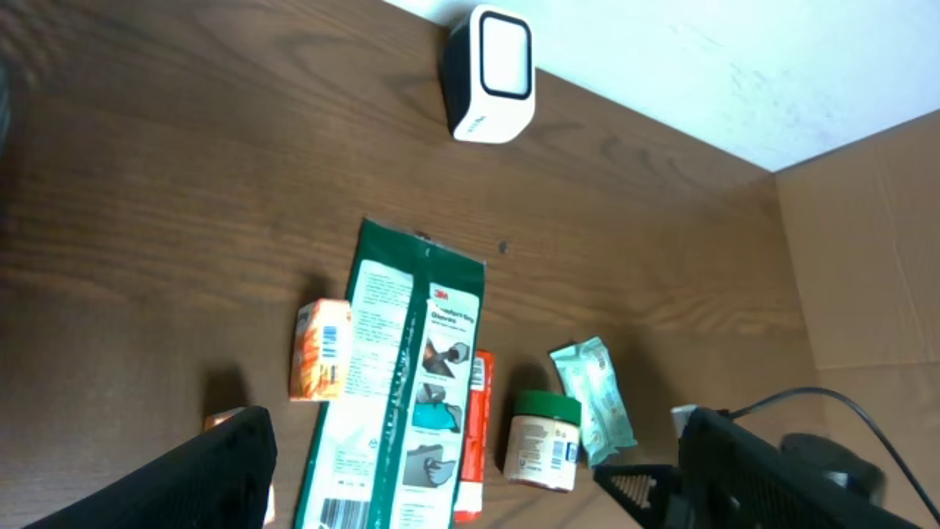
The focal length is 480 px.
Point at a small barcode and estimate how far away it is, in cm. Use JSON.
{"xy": [478, 384], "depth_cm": 46.9}
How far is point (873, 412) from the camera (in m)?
0.849
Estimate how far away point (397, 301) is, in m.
0.437
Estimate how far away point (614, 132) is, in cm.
71.6
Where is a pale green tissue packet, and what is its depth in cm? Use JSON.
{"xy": [582, 360], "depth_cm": 55.5}
